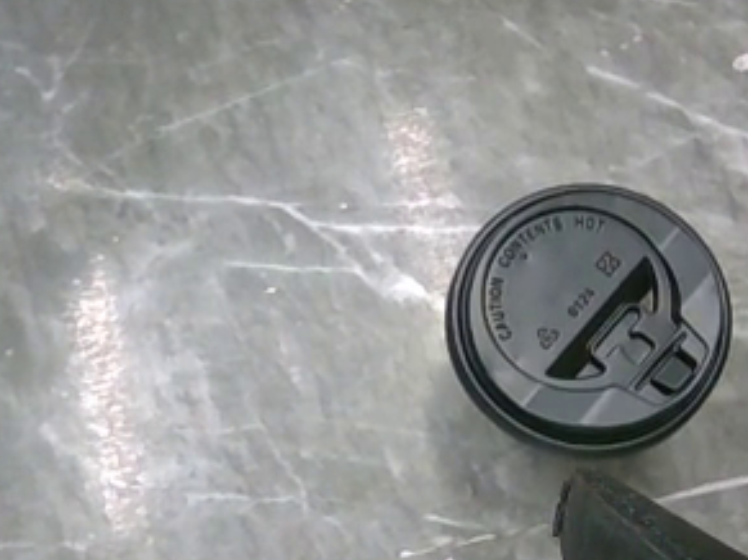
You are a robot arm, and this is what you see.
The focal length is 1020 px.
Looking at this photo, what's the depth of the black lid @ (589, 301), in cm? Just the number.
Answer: 32.2
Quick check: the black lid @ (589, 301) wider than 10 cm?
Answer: no
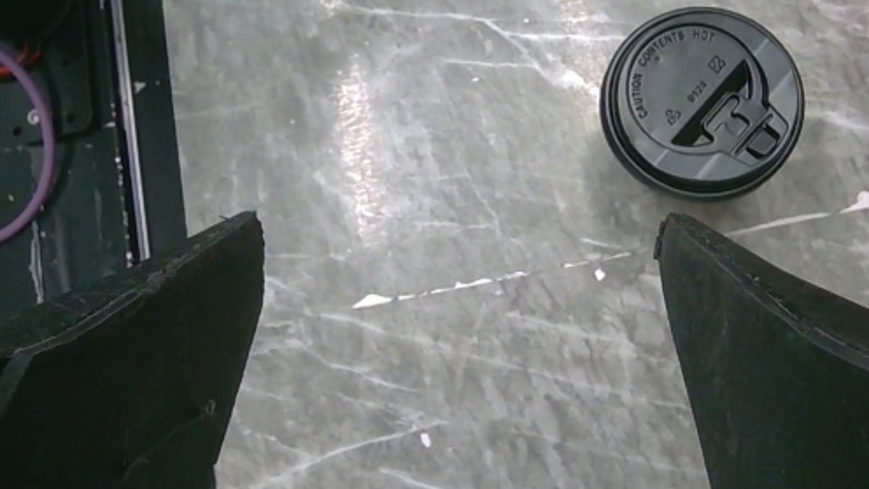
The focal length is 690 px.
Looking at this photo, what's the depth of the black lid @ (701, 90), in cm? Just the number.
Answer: 30.8
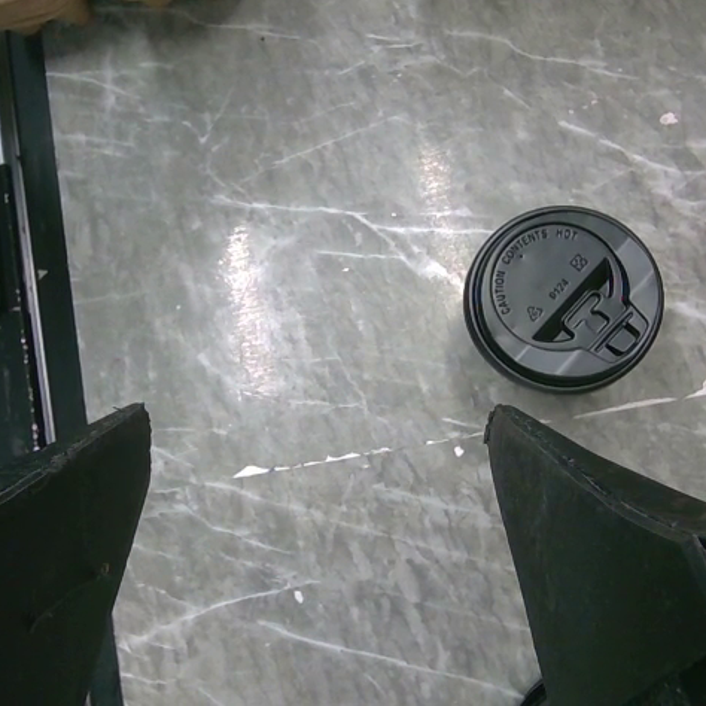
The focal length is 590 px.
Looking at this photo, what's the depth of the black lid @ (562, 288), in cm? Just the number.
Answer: 27.0
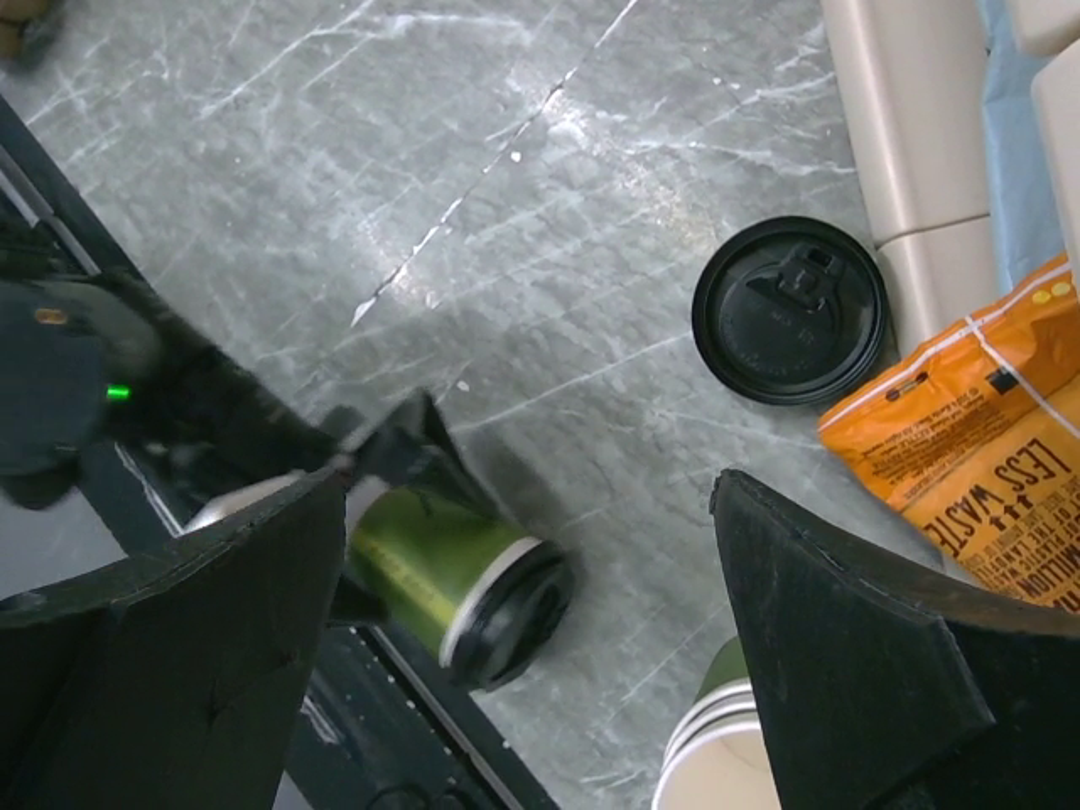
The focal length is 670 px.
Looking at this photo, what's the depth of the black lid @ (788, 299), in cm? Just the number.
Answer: 33.6
